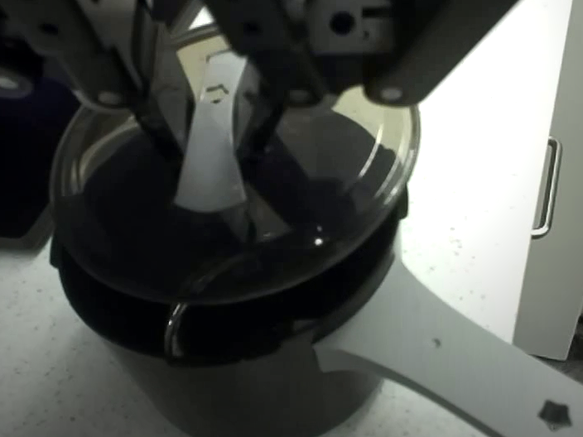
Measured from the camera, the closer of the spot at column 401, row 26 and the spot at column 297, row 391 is the spot at column 401, row 26.
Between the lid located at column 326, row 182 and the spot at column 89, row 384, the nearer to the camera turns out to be the lid located at column 326, row 182.
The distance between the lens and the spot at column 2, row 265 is 32cm.
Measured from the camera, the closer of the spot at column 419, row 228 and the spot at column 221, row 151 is the spot at column 221, row 151.
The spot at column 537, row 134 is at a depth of 31cm.
